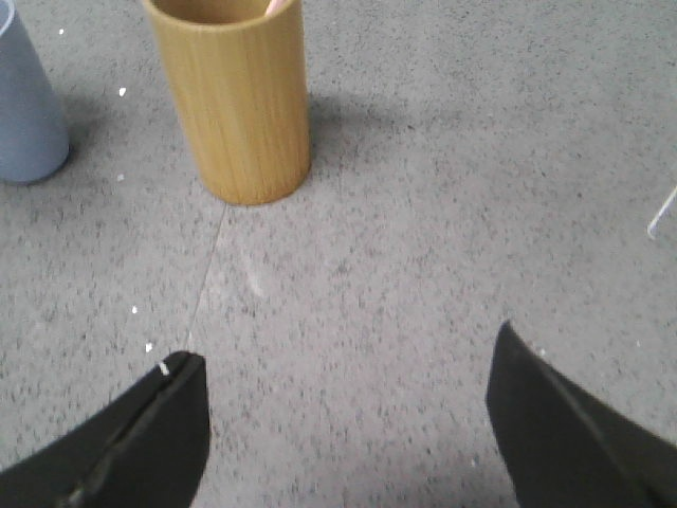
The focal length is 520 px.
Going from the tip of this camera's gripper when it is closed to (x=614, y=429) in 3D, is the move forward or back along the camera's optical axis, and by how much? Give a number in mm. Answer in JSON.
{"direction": "back", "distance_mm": 39}

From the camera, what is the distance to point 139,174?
37.3 cm

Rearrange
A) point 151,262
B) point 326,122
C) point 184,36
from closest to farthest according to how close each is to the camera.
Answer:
1. point 184,36
2. point 151,262
3. point 326,122

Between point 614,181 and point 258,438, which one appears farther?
point 614,181

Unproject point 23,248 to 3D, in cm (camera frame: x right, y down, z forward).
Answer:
(-20.1, 0.4, 33.9)

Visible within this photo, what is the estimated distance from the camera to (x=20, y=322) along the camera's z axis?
0.309m

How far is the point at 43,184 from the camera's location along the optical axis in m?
0.369

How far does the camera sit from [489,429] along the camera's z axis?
26.8cm

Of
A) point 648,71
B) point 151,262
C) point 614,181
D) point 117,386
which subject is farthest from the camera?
point 648,71

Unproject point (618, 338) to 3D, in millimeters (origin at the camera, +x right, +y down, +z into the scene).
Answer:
(159, 54, 294)

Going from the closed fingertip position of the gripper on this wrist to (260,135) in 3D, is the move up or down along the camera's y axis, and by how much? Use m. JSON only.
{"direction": "up", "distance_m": 0.093}

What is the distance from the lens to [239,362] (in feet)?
0.956

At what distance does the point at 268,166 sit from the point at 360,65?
164 mm

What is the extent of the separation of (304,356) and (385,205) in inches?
4.65

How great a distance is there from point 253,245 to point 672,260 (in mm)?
260

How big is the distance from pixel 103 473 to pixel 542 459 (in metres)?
0.069

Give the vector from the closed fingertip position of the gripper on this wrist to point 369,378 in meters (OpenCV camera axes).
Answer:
(0.016, 0.043, 0.168)

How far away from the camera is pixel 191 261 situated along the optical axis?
1.081 feet

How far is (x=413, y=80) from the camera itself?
0.424 m

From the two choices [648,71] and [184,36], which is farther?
[648,71]

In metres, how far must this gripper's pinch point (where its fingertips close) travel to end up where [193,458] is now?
0.035

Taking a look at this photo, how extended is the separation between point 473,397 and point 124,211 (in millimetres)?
251

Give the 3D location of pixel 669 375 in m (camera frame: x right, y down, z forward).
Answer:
(0.179, 0.071, 0.282)

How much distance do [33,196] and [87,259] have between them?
74 mm

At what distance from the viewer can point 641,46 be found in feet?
1.455

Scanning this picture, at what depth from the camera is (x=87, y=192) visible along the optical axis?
14.33 inches

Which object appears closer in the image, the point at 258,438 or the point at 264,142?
the point at 258,438
